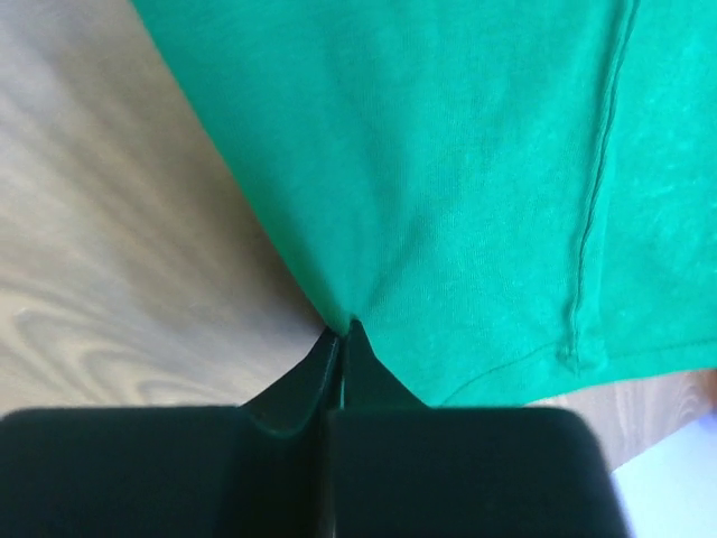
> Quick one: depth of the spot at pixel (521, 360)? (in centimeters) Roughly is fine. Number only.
21
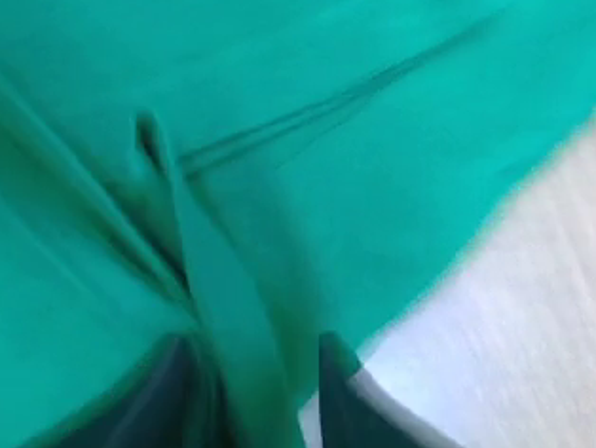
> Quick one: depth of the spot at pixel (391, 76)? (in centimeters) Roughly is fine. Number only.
20
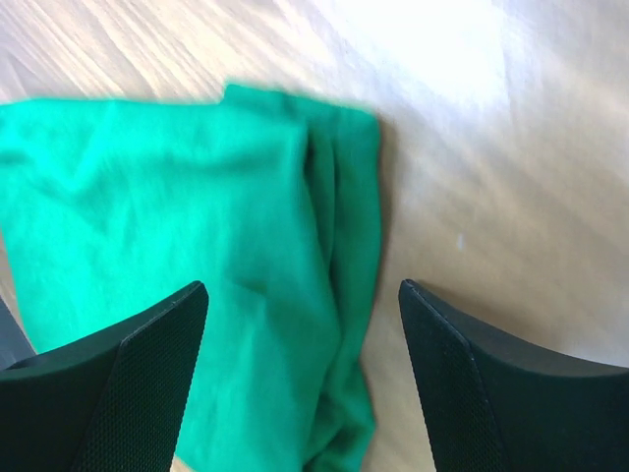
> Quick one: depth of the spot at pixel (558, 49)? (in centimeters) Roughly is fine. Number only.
11
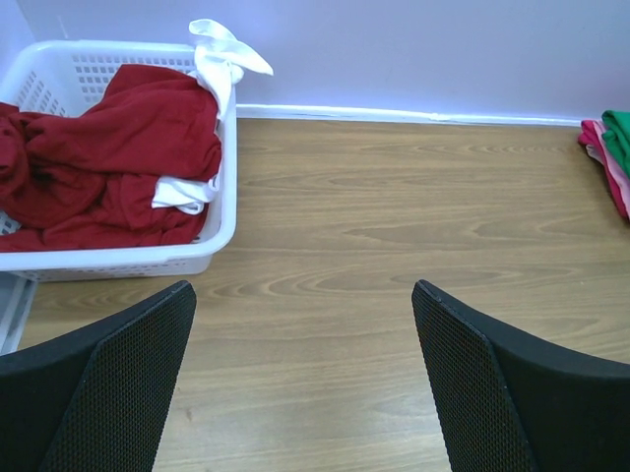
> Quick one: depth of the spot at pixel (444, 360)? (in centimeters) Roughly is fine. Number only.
11
